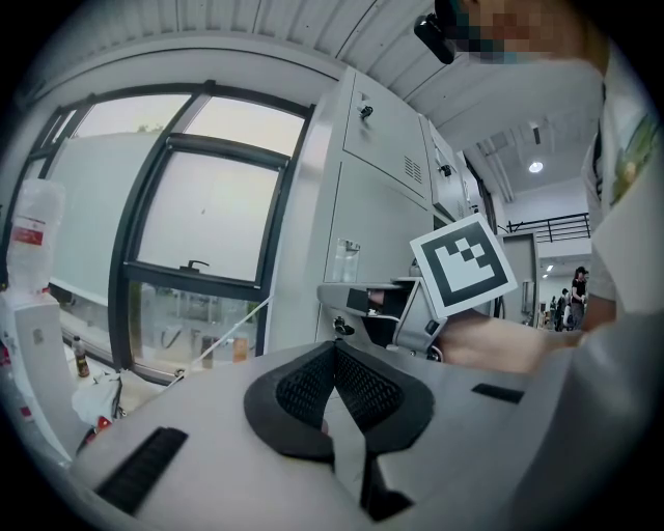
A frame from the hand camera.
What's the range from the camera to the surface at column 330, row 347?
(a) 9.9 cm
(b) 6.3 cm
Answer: a
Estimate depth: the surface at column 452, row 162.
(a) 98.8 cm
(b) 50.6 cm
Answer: b
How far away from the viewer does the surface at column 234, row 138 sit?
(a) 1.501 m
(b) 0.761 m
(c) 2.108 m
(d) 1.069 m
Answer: b
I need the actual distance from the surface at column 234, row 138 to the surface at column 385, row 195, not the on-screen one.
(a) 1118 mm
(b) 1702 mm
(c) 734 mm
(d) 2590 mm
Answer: a
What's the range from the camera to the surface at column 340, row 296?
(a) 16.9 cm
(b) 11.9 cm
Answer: a
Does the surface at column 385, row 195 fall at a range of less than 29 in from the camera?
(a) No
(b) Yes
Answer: b
